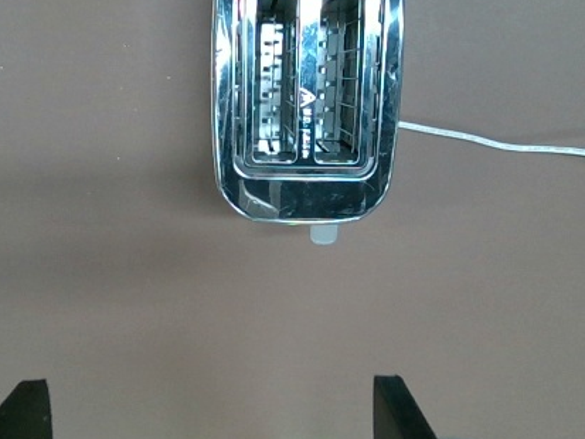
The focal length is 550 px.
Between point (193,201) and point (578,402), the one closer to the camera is point (193,201).
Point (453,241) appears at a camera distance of 0.67 metres.
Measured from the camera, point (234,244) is 0.65 metres away.
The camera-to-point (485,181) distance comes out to 0.66 metres.
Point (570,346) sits 0.72 metres from the camera.
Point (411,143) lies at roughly 0.64 metres from the camera.
